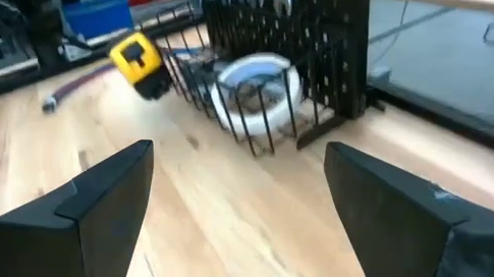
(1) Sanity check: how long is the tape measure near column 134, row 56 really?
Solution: Approximately 8.6 centimetres.
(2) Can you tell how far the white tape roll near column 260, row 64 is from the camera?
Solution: Approximately 39.4 centimetres.
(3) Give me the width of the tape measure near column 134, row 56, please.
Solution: Approximately 5.2 centimetres.
